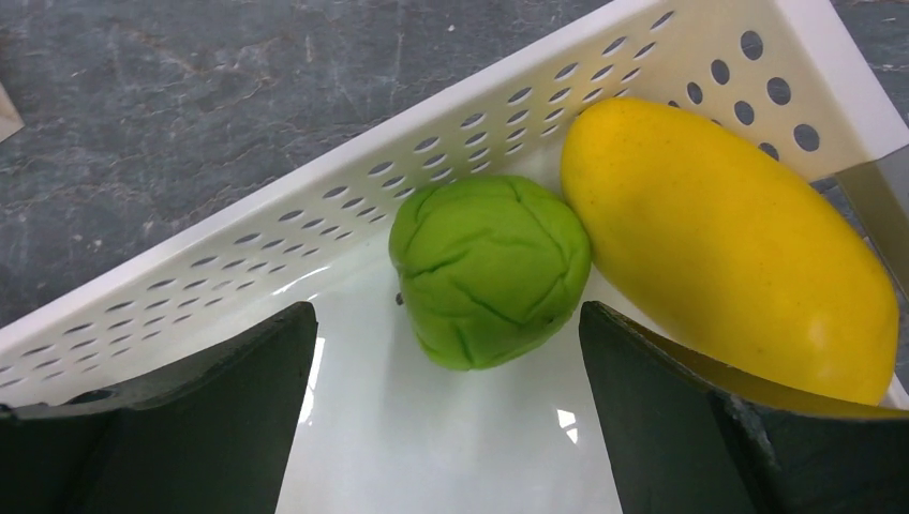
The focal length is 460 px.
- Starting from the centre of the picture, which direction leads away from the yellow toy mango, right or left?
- left
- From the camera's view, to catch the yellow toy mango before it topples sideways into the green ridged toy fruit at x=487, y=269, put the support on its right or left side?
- left
